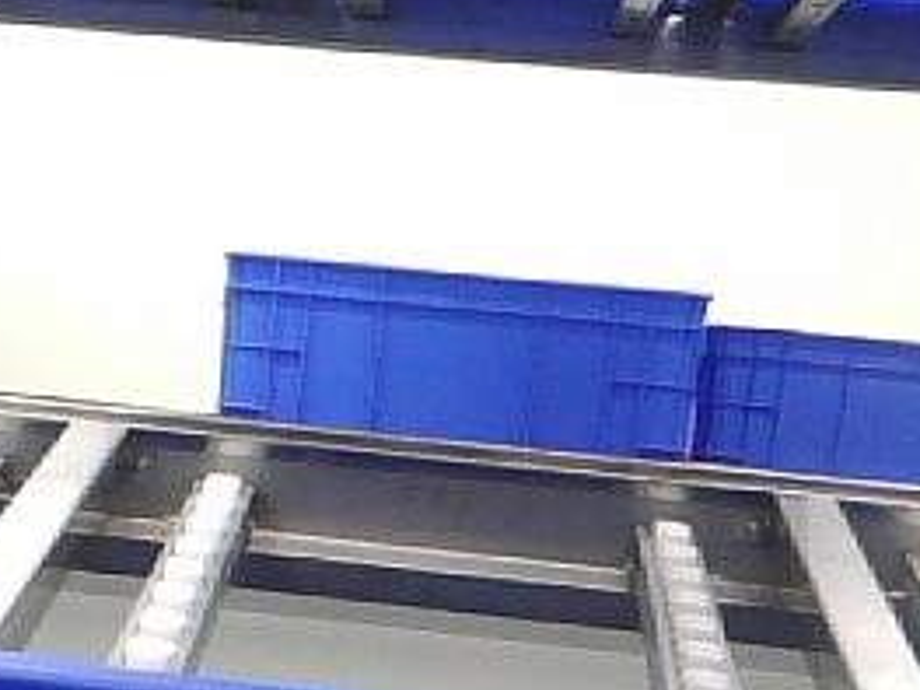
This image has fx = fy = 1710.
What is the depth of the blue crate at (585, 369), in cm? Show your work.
Actual span ≈ 39.8 cm
Opposite edges: (226, 337), (693, 377)
Apparent span = sqrt((693 - 226)^2 + (377 - 337)^2) = 469 px
Depth = focal length * actual span / apparent span = 1710 * 39.8 / 469 = 145.1 cm
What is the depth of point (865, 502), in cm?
110.0
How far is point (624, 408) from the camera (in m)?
1.458
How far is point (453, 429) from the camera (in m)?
1.474
